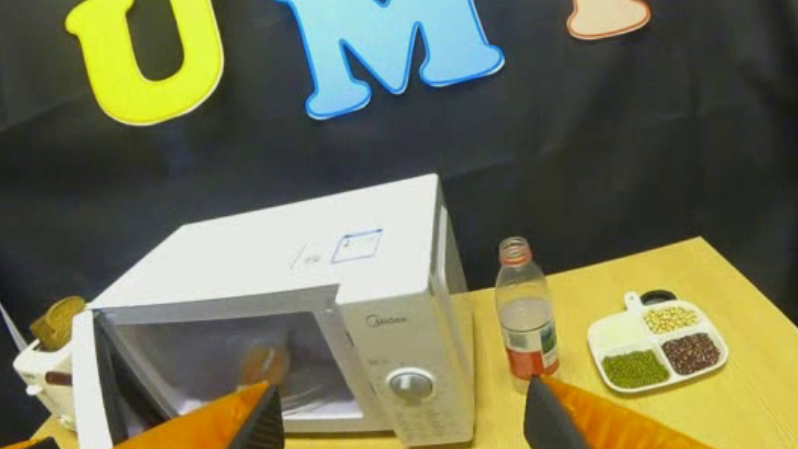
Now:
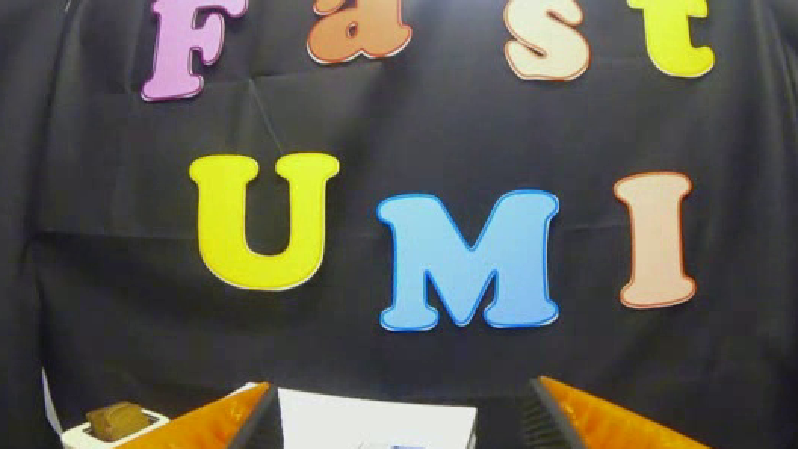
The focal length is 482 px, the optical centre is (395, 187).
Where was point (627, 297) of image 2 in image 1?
[576, 28]
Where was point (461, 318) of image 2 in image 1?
[396, 84]
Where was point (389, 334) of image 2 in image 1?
[322, 126]
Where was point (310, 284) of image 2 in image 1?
[220, 95]
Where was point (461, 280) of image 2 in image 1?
[383, 41]
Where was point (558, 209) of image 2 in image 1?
out of view
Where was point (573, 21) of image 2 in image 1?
out of view
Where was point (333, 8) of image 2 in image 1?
out of view
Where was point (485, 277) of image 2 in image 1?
[410, 32]
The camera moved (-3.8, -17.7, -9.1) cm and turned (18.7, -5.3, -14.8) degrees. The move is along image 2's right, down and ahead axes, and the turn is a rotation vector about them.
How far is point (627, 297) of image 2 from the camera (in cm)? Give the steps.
In image 1: (576, 28)
Lens distortion: too large to triangulate
Estimated depth ≈ 75.6 cm
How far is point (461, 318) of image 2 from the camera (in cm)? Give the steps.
In image 1: (396, 84)
Lens distortion: too large to triangulate
Estimated depth ≈ 79.7 cm
